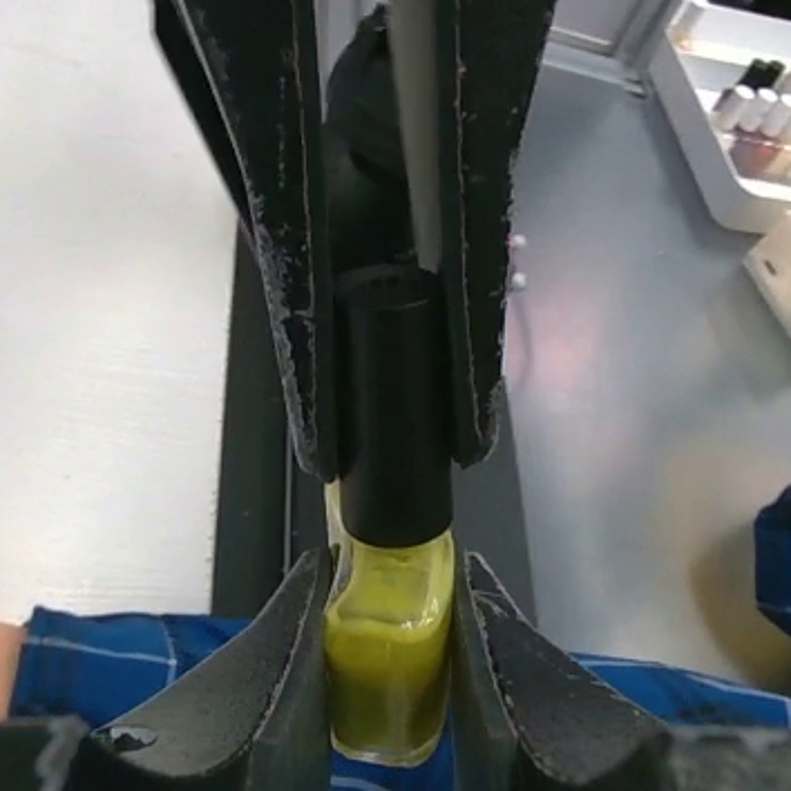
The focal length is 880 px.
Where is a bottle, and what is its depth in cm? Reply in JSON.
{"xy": [392, 595], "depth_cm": 11.8}
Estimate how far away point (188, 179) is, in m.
0.55
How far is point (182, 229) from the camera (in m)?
0.52
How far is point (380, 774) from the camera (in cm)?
35.6
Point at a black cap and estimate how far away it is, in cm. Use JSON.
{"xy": [392, 349], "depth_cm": 10.7}
